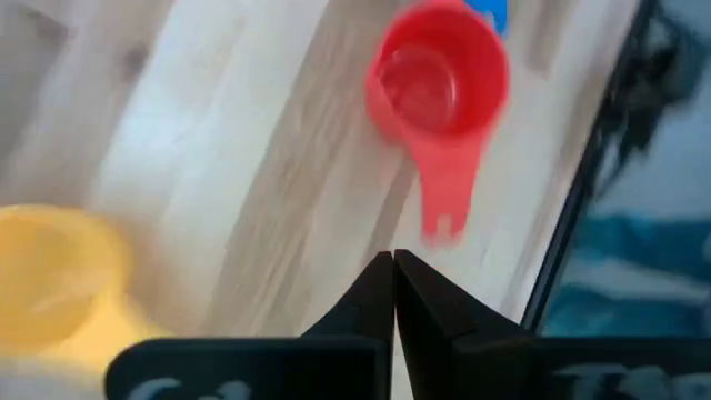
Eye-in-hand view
Suppose this photo were printed on window glass so it reads correctly from indoors. Seen from indoors, is the red measuring cup @ (438, 71) to the left or right of the yellow measuring cup @ (72, 321)?
A: right B: left
-> A
If the gripper visits the red measuring cup @ (438, 71) and then comes home, is the outward part of the trip rightward as seen from the wrist camera?
A: yes B: no
-> A
Pulling the yellow measuring cup @ (72, 321) toward the side edge of the photo it's closest to: left or right?
A: left B: right
-> A
